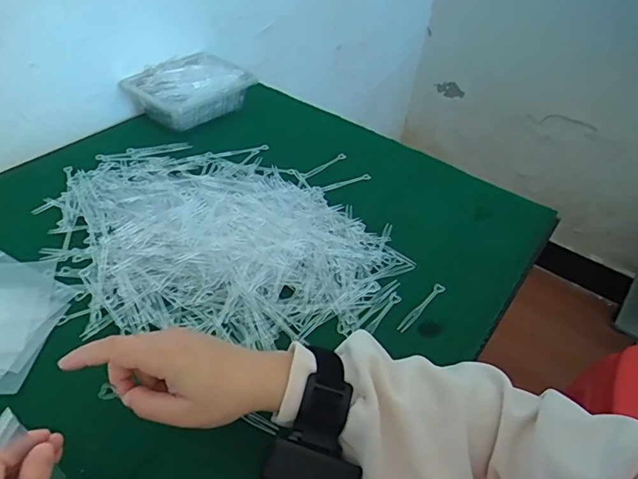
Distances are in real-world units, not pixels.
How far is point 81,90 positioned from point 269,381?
545 mm

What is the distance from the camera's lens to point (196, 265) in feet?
1.665

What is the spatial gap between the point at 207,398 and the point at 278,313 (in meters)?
0.152

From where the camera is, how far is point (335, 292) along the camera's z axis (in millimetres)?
512

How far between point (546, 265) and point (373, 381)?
4.825ft

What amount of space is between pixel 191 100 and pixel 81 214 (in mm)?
240

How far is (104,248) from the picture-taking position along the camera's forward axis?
516 mm

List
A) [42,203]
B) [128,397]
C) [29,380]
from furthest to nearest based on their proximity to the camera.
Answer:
[42,203], [29,380], [128,397]

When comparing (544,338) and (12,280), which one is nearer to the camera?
(12,280)

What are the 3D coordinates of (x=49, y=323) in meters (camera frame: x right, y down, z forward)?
(-0.260, 0.081, 0.464)

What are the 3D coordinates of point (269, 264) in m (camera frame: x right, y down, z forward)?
(-0.052, 0.026, 0.511)

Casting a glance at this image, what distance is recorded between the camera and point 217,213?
551 mm

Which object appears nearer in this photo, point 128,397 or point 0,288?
point 128,397

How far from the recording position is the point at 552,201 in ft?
5.445

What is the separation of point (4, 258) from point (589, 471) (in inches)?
22.01

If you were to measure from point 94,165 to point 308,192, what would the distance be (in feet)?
0.964

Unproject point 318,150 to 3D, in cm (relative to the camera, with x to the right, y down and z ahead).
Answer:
(-0.2, -15.2, 82.2)

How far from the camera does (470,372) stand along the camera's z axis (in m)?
0.403

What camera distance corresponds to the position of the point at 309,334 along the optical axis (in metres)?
0.483

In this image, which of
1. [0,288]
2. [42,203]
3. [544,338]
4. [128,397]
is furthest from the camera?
[544,338]

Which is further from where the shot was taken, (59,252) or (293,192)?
(293,192)

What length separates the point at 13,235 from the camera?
54.4 centimetres

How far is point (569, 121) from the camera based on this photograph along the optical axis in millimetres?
1346
